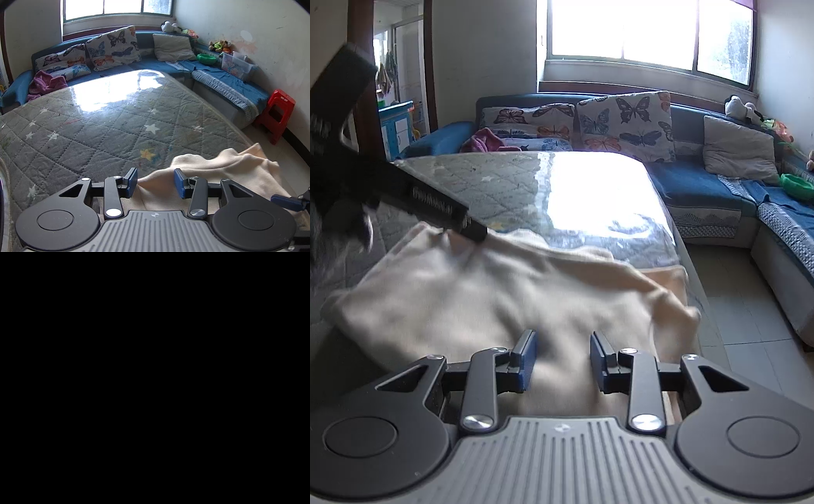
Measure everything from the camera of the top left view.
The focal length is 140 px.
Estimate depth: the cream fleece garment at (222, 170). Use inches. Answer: It's about 6.9 inches away.
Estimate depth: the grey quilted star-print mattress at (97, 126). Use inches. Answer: It's about 10.0 inches away.
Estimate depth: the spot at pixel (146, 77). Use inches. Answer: It's about 16.7 inches away.
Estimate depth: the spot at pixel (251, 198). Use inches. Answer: It's about 2.4 inches away.
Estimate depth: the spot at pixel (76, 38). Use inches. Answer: It's about 50.1 inches away.
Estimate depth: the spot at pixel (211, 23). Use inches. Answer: It's about 62.8 inches away.
